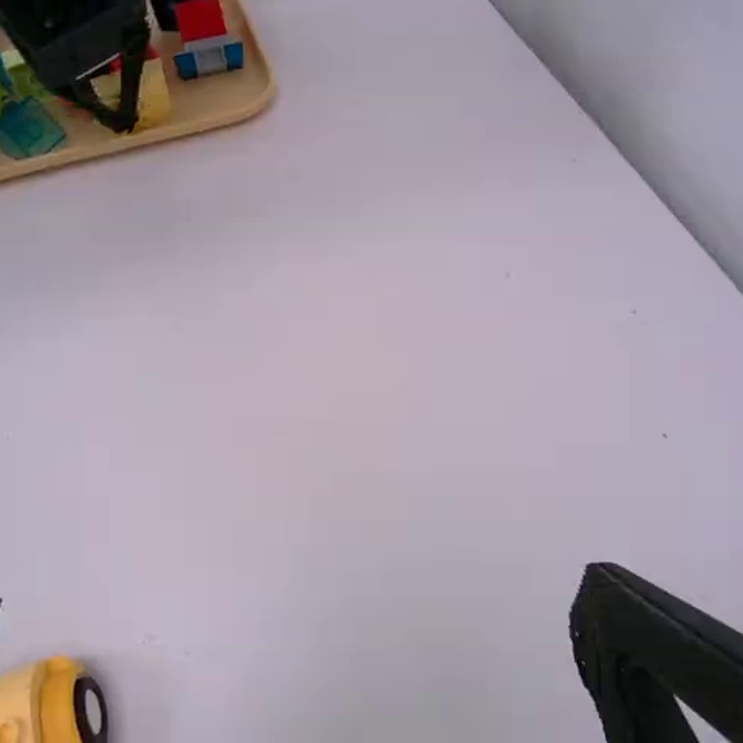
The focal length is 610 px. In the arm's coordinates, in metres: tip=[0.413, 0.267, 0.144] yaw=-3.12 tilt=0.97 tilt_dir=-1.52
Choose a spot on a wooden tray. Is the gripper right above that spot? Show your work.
Wooden tray: at (223, 99)
Spot straight below the gripper: (311, 677)
Offset right in the picture: about -0.052 m
Offset up in the picture: about 0.359 m
Picture right, in the arm's axes = (cos(yaw), sin(yaw)) = (cos(-3.12), sin(-3.12)) = (-1.000, -0.022)
Picture up, in the arm's axes = (-sin(yaw), cos(yaw)) = (0.022, -1.000)
Move = offset right * picture right + offset up * picture up = -0.052 * (-1.000, -0.022) + 0.359 * (0.022, -1.000) = (0.060, -0.358) m
New position = tip + move = (0.413, 0.267) + (0.060, -0.358) = (0.473, -0.091) m
Length of the move = sqrt(0.060^2 + (-0.358)^2) = 0.363 m
Lined up (within 0.02 m)? 0.363 >= 0.02, so no
